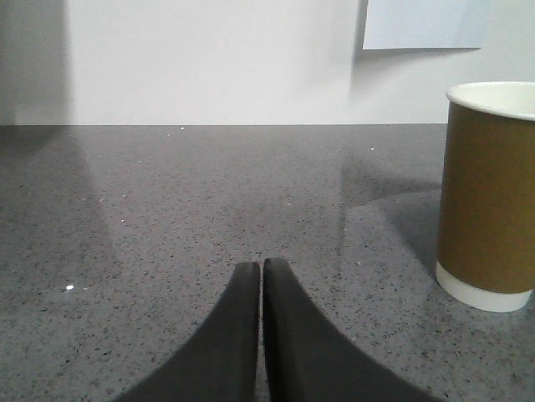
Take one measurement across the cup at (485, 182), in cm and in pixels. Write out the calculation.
Real size ≈ 14.3 cm
Edge pixels: (485, 82), (485, 310)
Size in pixels = 310 - 82 = 228 px
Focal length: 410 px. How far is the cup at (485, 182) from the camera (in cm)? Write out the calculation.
Distance from the camera = focal length · real size / size in pixels = 410 · 14.3 / 228 = 25.7 cm
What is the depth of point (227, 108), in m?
0.637
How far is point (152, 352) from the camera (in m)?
0.222
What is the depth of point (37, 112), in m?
0.636
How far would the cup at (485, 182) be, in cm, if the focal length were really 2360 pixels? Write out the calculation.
Distance from the camera = focal length · real size / size in pixels = 2360 · 14.3 / 228 = 148.0 cm
